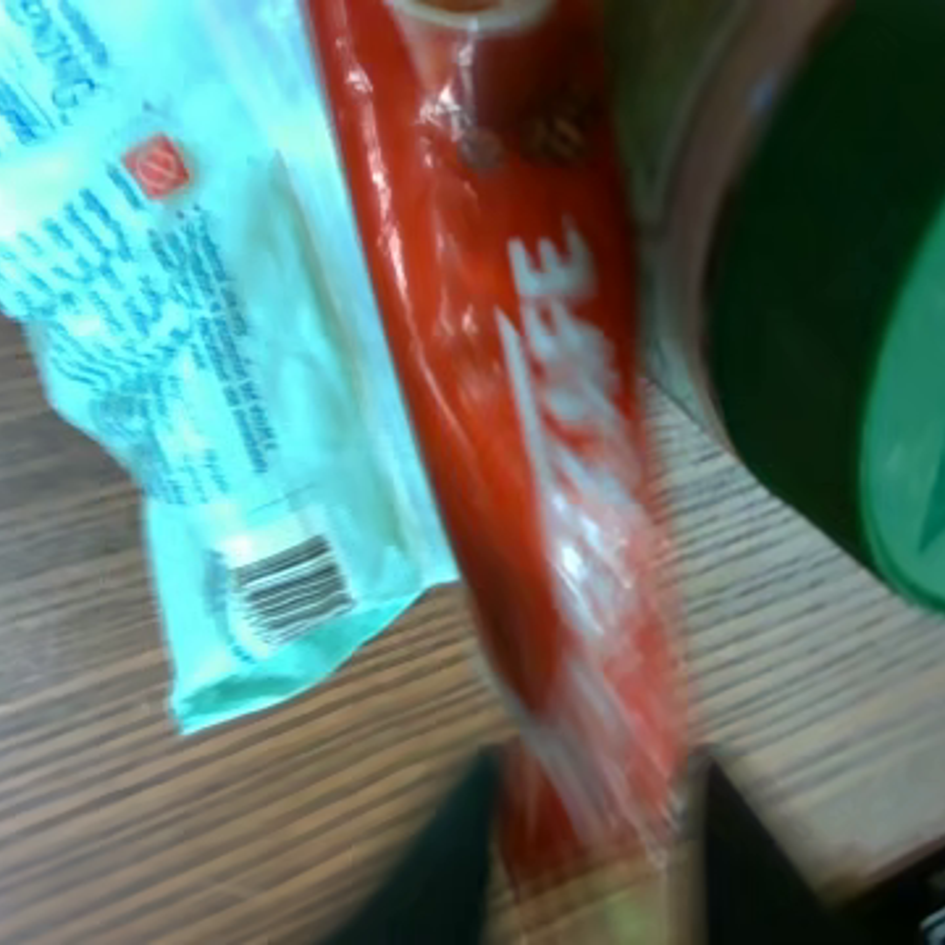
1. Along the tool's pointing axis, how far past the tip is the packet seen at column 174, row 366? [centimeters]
4.3
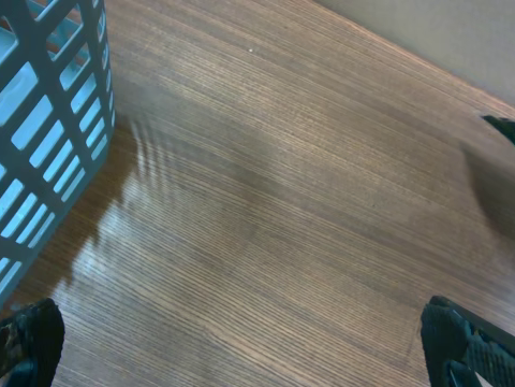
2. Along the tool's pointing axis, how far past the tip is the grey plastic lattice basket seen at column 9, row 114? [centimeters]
7.3
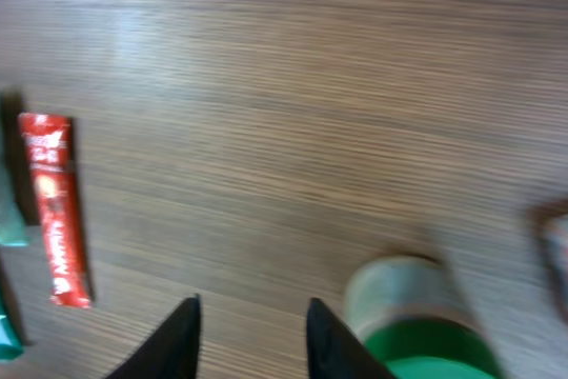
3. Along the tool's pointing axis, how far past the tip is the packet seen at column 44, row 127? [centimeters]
15.2
